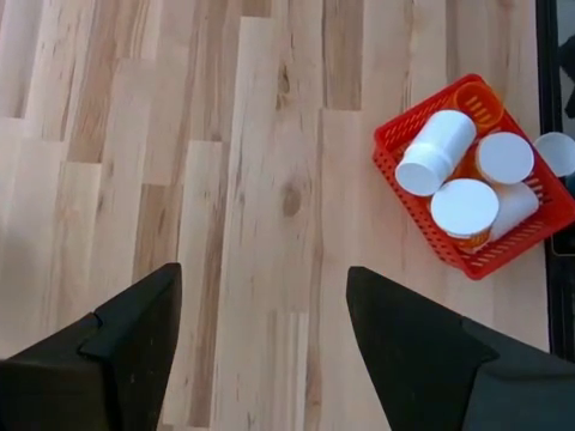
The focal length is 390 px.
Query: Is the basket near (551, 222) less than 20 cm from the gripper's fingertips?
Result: no
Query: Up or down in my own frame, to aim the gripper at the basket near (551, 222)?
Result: down
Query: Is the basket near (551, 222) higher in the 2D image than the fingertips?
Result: yes
